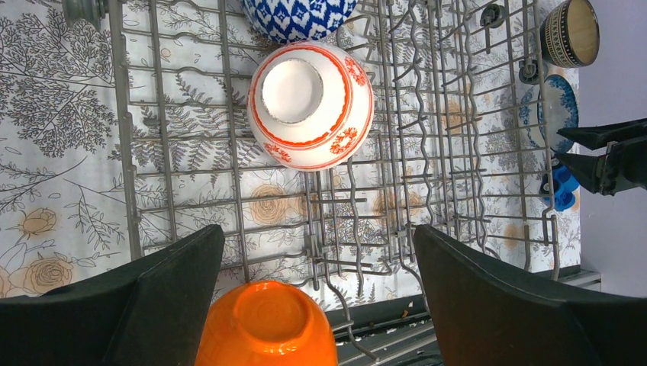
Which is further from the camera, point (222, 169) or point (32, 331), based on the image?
point (222, 169)

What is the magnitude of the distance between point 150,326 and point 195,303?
0.030 metres

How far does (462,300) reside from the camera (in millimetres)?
99

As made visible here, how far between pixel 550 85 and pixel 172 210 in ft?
1.840

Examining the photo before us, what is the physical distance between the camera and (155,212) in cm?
27.0

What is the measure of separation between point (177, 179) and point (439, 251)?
0.234m

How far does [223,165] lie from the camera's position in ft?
0.977

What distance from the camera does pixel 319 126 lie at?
24.7cm

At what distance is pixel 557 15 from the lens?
0.511m

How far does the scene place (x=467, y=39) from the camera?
46.1 centimetres

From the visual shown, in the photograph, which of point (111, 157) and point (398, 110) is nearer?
point (111, 157)

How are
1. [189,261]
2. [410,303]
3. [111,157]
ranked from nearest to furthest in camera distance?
[189,261], [111,157], [410,303]

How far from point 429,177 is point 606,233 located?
20.02 inches

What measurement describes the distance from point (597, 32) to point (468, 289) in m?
0.678

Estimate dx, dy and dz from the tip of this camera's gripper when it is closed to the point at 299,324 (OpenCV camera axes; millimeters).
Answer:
(-15, 75, 72)

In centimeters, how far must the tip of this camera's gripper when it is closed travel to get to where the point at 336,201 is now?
17.2

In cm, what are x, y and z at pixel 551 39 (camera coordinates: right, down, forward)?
(36.3, -23.7, 52.1)

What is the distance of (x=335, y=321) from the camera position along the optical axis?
35.6 centimetres

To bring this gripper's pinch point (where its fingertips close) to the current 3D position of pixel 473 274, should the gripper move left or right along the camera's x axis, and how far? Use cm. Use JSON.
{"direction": "right", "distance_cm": 4.4}

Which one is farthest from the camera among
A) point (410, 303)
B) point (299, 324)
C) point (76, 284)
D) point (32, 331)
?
point (410, 303)

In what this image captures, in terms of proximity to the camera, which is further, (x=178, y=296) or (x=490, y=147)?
(x=490, y=147)

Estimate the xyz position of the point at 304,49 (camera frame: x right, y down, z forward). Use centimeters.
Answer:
(-1.6, -10.6, 25.3)

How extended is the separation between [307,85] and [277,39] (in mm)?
86

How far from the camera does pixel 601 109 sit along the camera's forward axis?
0.668m

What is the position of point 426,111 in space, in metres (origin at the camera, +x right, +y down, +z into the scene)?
(0.133, -0.098, 0.428)

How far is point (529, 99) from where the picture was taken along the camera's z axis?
484mm

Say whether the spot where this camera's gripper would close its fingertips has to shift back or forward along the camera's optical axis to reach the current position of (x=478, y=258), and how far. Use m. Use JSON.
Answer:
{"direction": "back", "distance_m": 0.050}
